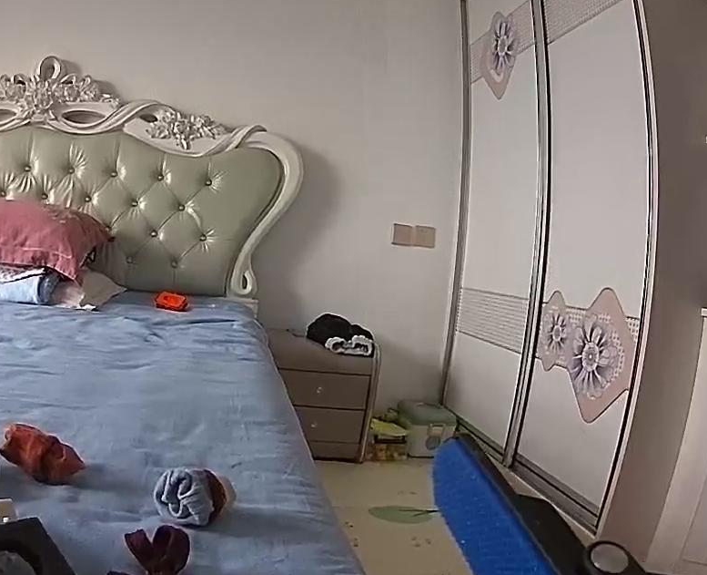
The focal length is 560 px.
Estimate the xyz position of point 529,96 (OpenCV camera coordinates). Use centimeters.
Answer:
(67.1, -67.4, 189.5)

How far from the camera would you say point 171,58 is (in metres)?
2.114

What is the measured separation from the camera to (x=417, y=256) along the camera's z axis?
7.917ft

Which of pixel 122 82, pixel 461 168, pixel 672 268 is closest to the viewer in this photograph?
pixel 672 268

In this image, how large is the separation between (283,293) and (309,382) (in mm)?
470

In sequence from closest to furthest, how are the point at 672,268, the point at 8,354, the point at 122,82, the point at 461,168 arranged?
1. the point at 8,354
2. the point at 672,268
3. the point at 122,82
4. the point at 461,168

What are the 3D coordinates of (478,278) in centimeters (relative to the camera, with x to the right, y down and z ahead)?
(51.6, -3.6, 226.2)

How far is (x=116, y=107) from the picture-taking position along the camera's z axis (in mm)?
2018

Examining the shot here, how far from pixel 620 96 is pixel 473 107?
3.176 feet

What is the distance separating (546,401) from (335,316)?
3.033ft

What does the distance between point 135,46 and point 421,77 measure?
1.253 m

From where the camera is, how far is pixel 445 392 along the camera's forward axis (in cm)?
242.9

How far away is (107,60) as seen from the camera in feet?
6.715

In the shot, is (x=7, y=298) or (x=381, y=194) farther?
(x=381, y=194)

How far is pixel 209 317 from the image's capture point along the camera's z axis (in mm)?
1633

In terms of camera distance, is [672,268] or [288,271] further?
[288,271]

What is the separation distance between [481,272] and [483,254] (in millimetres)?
69

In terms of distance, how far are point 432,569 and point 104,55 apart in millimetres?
2230

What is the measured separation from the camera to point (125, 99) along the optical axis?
6.800 feet

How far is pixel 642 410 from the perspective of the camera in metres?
1.278

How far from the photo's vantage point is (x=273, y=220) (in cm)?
215.6

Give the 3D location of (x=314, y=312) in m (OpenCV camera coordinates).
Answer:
(-0.162, 0.101, 2.319)

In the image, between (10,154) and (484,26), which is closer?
(10,154)
